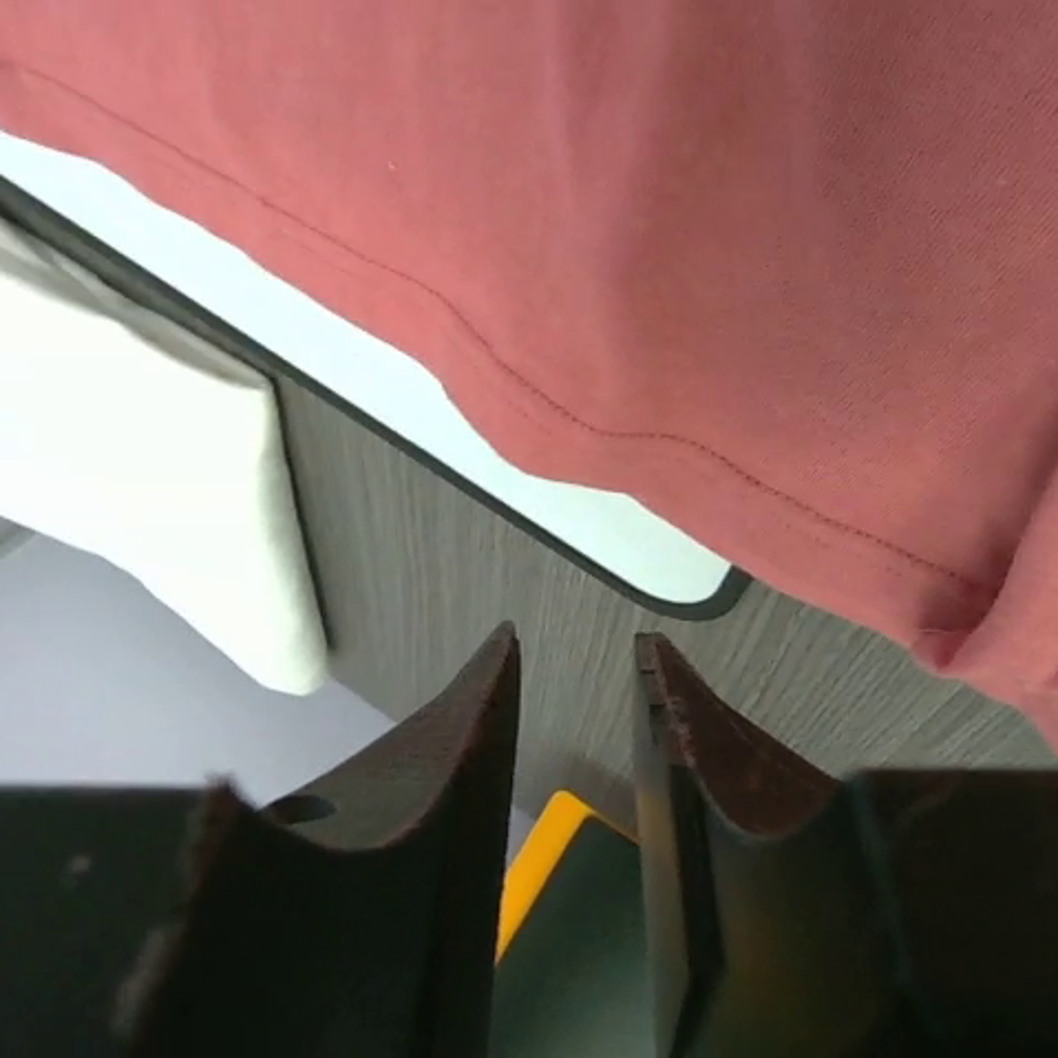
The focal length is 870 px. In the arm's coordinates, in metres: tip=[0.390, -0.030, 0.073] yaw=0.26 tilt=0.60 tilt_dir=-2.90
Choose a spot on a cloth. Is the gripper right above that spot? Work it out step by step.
Cloth: at (913, 294)
Where the gripper would land: (720, 470)
Gap right in the image: about 0.026 m
Gap up in the image: about 0.050 m
Image right, in the arm's axes = (cos(yaw), sin(yaw)) = (cos(0.26), sin(0.26)) = (0.966, 0.257)
Image up, in the arm's axes = (-sin(yaw), cos(yaw)) = (-0.257, 0.966)
Move = gap right * image right + gap up * image up = 0.026 * (0.966, 0.257) + 0.050 * (-0.257, 0.966) = (0.012, 0.055) m
New position = tip + move = (0.390, -0.030) + (0.012, 0.055) = (0.402, 0.025) m
Distance to move = sqrt(0.012^2 + 0.055^2) = 0.056 m
Lined up (within 0.02 m)? 0.056 >= 0.02, so no
